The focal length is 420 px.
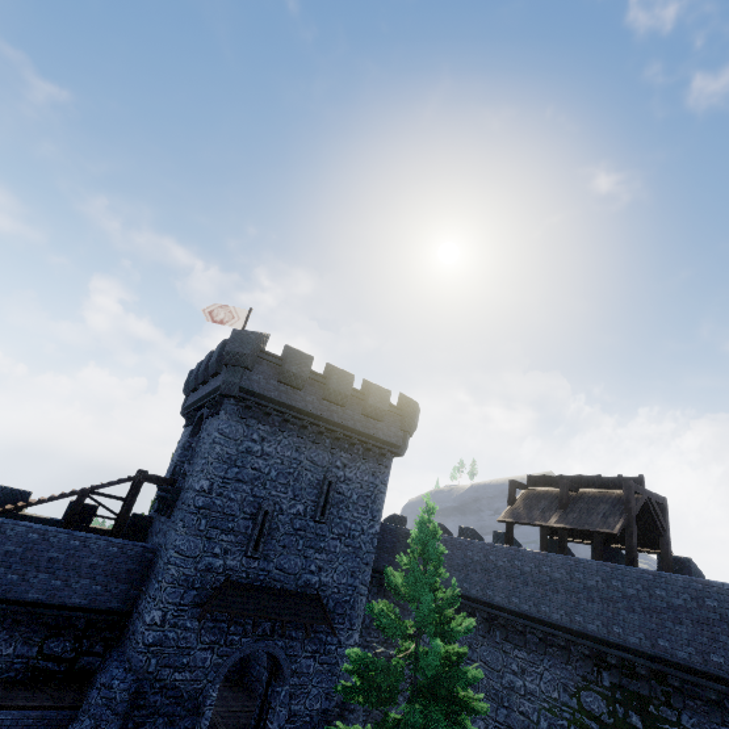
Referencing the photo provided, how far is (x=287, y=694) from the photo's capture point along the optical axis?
1866 cm

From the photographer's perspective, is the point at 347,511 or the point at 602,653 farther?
the point at 347,511

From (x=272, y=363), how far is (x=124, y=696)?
1353 cm

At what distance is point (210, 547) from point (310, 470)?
5.45 metres

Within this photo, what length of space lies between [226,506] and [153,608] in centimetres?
435

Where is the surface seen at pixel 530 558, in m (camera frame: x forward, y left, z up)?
(19.17, -7.48, -8.87)

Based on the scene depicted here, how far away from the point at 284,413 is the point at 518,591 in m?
13.5

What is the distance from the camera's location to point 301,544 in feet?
67.1

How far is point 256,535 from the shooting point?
19.3m

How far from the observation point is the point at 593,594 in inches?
648

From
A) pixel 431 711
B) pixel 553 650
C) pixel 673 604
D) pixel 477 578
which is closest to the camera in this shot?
pixel 431 711

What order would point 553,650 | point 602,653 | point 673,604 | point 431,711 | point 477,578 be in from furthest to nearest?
point 477,578, point 553,650, point 602,653, point 673,604, point 431,711

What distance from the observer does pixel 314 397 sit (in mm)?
21863

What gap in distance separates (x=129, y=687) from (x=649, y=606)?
18685mm

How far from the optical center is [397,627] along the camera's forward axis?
1321cm

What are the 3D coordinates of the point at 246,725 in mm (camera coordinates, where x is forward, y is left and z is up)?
(19959, 5340, -16479)

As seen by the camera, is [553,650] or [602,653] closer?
[602,653]

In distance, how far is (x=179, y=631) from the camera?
17.2 meters

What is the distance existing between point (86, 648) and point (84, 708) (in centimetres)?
362

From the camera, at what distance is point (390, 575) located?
1462cm

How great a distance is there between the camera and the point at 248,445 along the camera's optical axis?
2008 centimetres

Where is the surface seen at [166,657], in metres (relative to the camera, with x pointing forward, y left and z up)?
(16.79, 7.57, -11.28)
